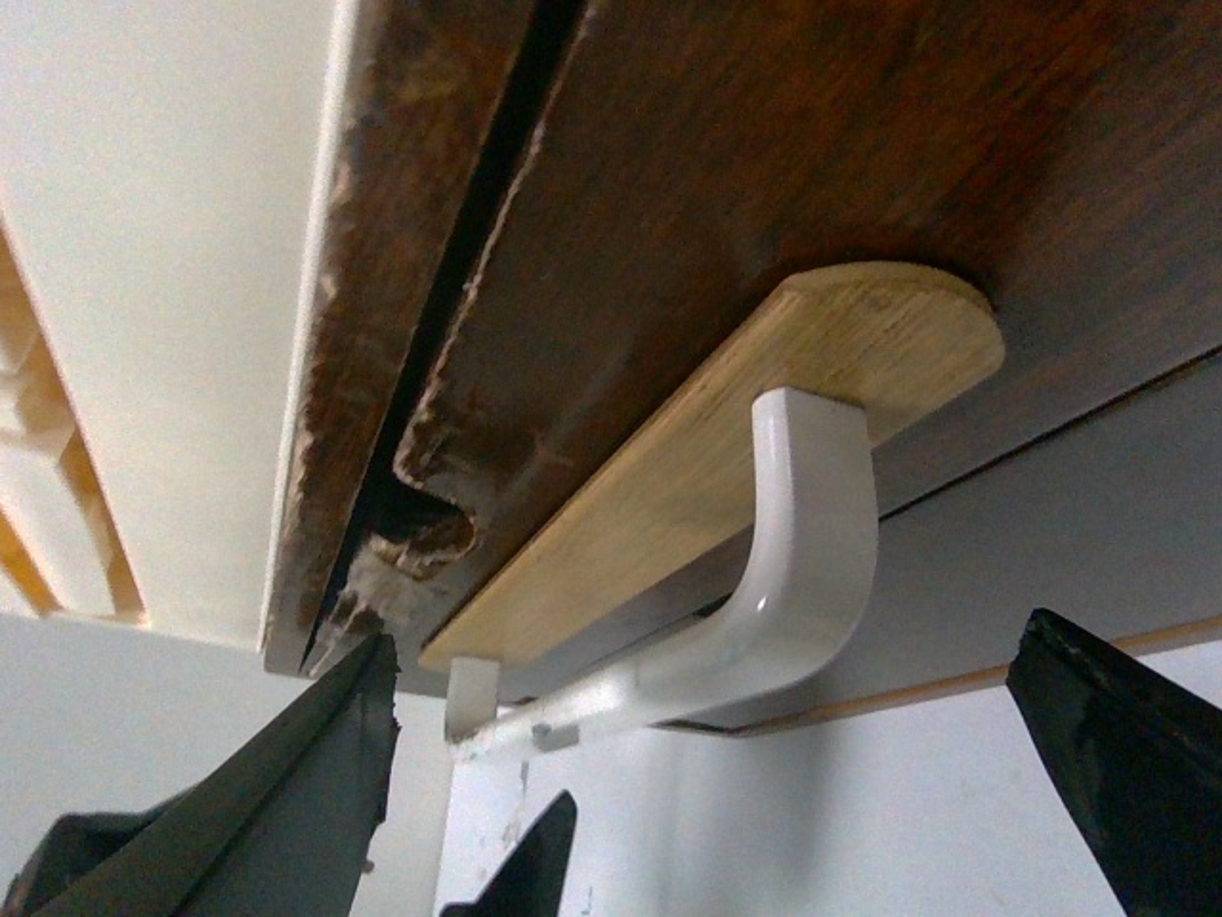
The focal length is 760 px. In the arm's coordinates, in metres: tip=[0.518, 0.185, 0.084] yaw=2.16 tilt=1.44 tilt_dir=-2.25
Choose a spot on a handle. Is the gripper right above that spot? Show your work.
Handle: pixel (814, 554)
Where the gripper would land: (671, 638)
Offset right in the image ≈ 0.027 m
Offset up in the image ≈ -0.003 m
Image right, in the arm's axes = (cos(yaw), sin(yaw)) = (cos(2.16), sin(2.16)) = (-0.556, 0.831)
Image up, in the arm's axes = (-sin(yaw), cos(yaw)) = (-0.831, -0.556)
Move = offset right × image right + offset up × image up = 0.027 × (-0.556, 0.831) + (-0.003) × (-0.831, -0.556) = (-0.013, 0.024) m
New position = tip + move = (0.518, 0.185) + (-0.013, 0.024) = (0.505, 0.209) m
Length of the move = √((-0.013)² + 0.024²) = 0.027 m
Lined up (within 0.02 m)? 0.027 ≥ 0.02, so no
